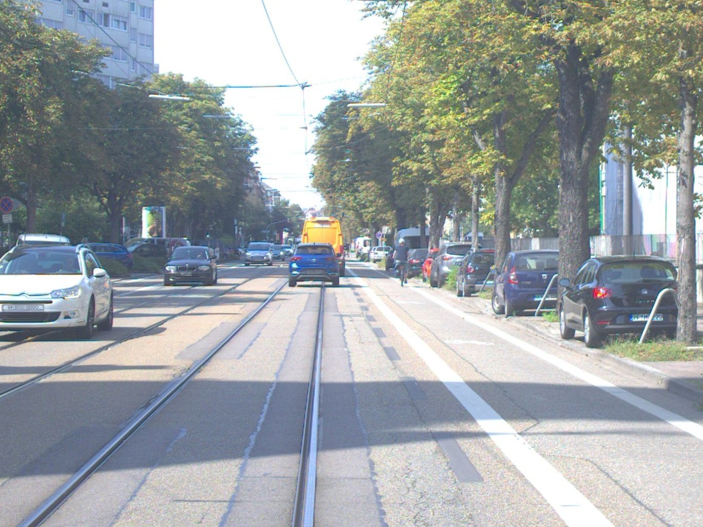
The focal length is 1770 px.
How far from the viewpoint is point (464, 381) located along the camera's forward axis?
785 inches

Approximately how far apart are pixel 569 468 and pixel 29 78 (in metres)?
33.2

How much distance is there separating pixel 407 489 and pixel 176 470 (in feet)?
5.61

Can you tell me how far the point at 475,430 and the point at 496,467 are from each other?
8.27ft

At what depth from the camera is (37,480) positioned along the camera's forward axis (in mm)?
11305

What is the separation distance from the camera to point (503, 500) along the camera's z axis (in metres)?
10.5

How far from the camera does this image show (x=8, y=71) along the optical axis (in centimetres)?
4256

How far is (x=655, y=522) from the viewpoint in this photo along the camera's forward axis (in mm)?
9902

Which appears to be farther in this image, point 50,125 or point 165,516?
point 50,125

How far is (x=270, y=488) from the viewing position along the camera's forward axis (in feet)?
36.2

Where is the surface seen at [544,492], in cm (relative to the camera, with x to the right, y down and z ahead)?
(119, 140, 1086)

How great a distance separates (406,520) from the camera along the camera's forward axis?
9800mm

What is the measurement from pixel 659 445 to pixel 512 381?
20.4ft

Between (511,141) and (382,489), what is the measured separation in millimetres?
37748

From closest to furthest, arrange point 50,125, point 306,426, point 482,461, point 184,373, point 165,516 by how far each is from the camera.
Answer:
1. point 165,516
2. point 482,461
3. point 306,426
4. point 184,373
5. point 50,125

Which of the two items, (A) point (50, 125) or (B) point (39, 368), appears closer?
(B) point (39, 368)

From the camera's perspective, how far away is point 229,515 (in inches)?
393

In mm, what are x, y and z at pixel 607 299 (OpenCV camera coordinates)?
(3974, 554, 27415)

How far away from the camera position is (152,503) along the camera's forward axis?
10.4 metres

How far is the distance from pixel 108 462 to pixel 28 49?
32.5 metres

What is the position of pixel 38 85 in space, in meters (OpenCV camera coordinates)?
(-8.82, -4.99, 49.78)

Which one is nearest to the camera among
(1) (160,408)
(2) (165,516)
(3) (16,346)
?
(2) (165,516)

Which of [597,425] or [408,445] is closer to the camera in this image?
[408,445]
